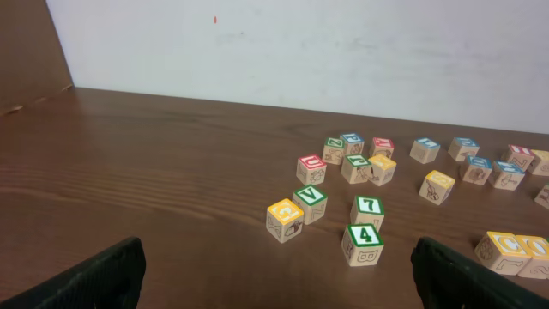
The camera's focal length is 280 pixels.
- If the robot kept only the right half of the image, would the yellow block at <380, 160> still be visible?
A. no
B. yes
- B.
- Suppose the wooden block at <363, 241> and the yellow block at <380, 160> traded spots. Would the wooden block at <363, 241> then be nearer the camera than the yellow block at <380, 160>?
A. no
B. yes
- A.
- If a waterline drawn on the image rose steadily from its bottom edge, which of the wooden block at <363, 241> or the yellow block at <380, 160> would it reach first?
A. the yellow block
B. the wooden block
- B.
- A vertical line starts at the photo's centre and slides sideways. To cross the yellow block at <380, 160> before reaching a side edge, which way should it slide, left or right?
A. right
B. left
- A.
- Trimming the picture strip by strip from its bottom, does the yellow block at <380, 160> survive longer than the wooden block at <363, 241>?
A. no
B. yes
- B.
